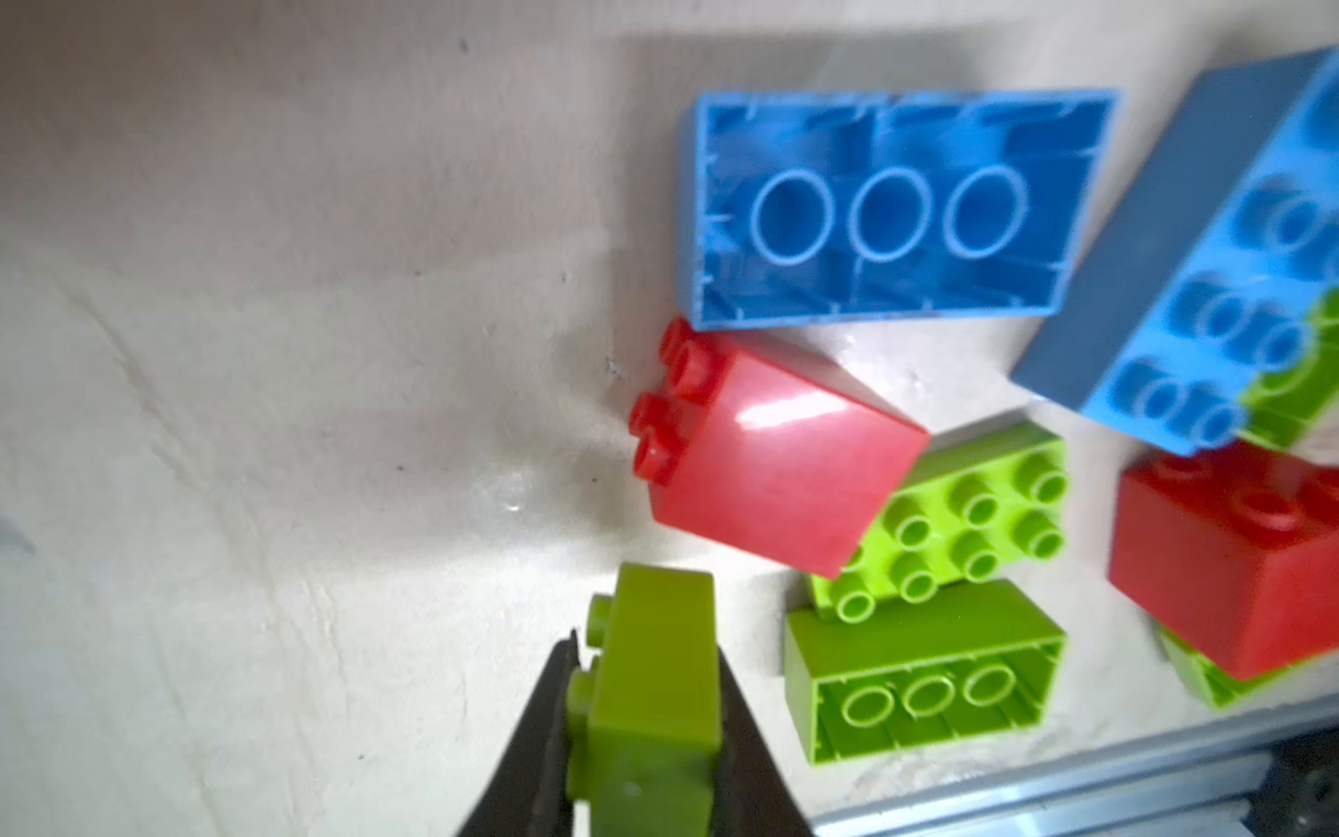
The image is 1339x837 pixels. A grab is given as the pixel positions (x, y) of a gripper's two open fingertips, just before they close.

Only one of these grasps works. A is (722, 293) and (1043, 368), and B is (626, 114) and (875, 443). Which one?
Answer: B

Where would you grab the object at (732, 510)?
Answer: [[620, 313], [902, 381]]

